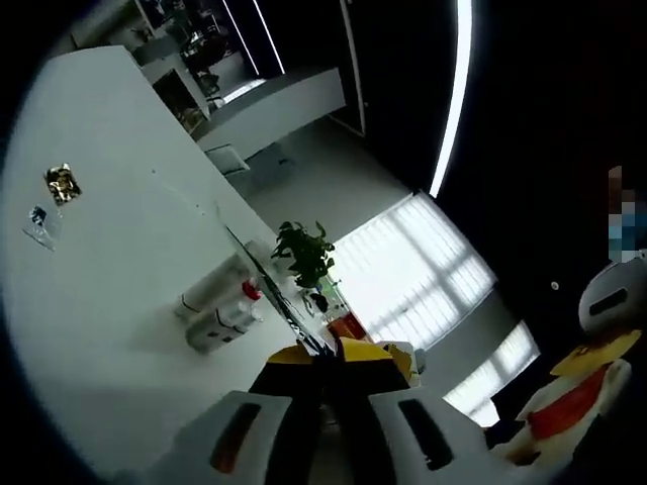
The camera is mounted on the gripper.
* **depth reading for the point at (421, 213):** 2.81 m
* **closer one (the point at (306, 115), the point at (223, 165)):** the point at (223, 165)
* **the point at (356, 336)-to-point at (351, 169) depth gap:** 1.79 m
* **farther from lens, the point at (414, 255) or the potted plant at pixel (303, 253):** the point at (414, 255)
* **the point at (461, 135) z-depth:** 1.87 m
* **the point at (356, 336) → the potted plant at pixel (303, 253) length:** 0.78 m
